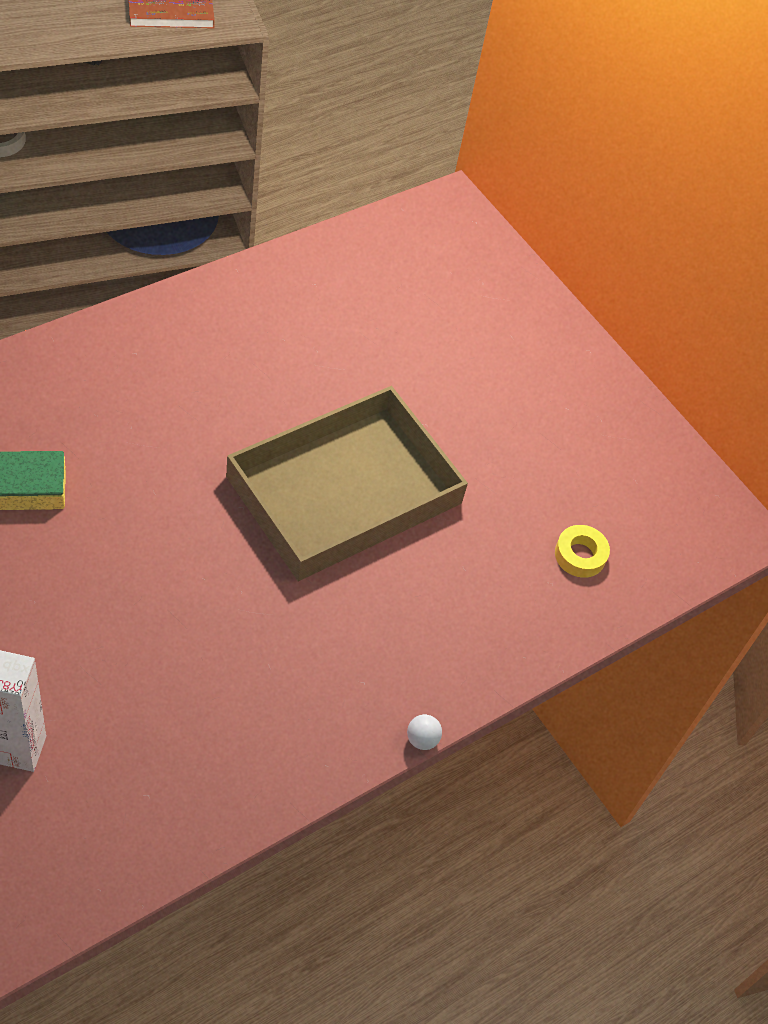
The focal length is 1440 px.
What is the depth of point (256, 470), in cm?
168.9
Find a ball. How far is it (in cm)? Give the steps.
Location: (424, 732)
Edge pixels: (407, 732), (441, 732)
Size in the image = 441 − 407 = 34 px
Actual size ≈ 3.5 cm
Distance from the camera = focal length × actual size / size in the image = 1440 × 3.5 / 34 = 148.2 cm
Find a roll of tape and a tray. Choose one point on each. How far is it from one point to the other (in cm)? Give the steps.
Roll of tape: pixel (577, 562), depth ≈ 165.4 cm
Tray: pixel (345, 481), depth ≈ 169.6 cm
Difference in the image plane ≈ 28.4 cm
Depth difference = 169.6 − 165.4 = 4.2 cm
Total distance = √(difference in the image plane² + depth difference²) = √(28.4² + 4.2²) = 28.7 cm
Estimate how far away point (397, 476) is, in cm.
171.0
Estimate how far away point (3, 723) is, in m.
1.366
